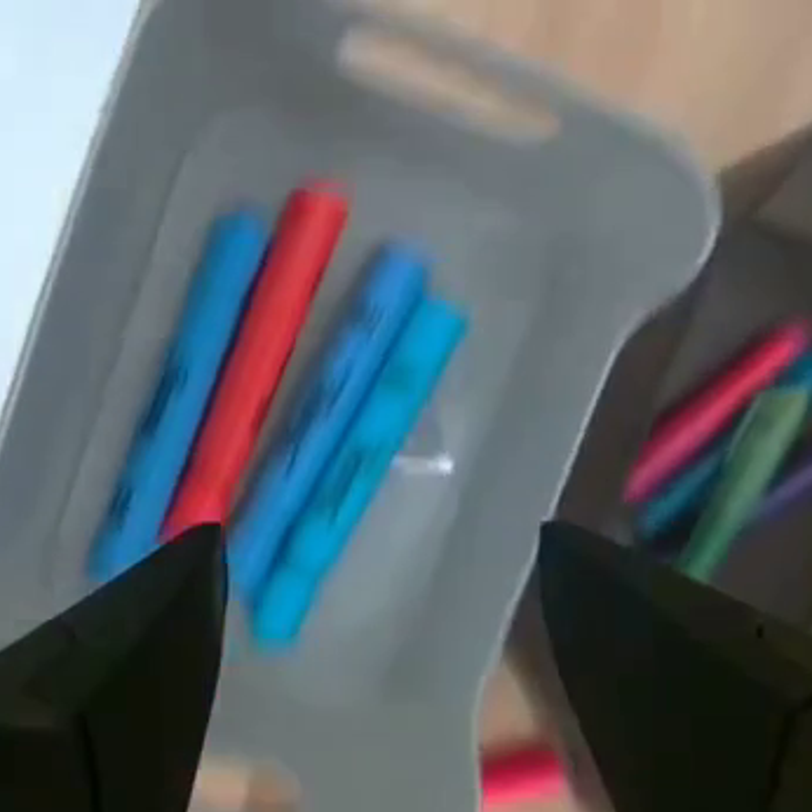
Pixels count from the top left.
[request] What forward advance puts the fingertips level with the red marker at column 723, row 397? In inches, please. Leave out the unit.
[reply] 5.7
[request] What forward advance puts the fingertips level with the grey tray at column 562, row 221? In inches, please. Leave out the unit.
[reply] 6.0
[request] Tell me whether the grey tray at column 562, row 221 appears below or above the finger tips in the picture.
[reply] above
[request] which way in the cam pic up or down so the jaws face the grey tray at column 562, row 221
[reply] up
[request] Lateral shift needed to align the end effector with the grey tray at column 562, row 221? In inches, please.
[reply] right by 2.6
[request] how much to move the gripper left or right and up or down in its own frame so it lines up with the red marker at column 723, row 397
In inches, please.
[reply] right by 4.9; down by 0.8
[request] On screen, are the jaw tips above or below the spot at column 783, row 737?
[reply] above
